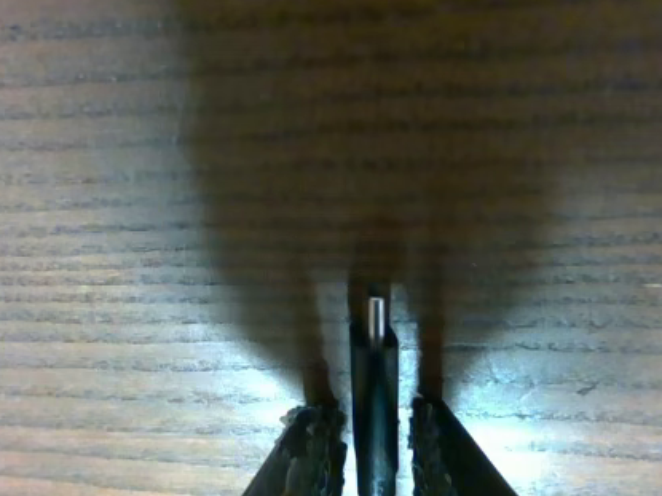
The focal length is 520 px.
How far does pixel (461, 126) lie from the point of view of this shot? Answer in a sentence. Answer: The distance between the lens and pixel (461, 126) is 6.8 centimetres.
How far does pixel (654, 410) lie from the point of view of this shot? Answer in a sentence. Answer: The distance between the lens and pixel (654, 410) is 8.6 centimetres.
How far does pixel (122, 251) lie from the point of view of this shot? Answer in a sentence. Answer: The distance between the lens and pixel (122, 251) is 8.4 centimetres.
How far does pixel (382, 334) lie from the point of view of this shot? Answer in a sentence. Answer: The distance between the lens and pixel (382, 334) is 8.2 centimetres.
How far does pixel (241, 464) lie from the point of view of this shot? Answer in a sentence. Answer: The distance between the lens and pixel (241, 464) is 10.4 centimetres.
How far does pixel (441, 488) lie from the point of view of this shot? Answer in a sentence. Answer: The distance between the lens and pixel (441, 488) is 6.3 centimetres.
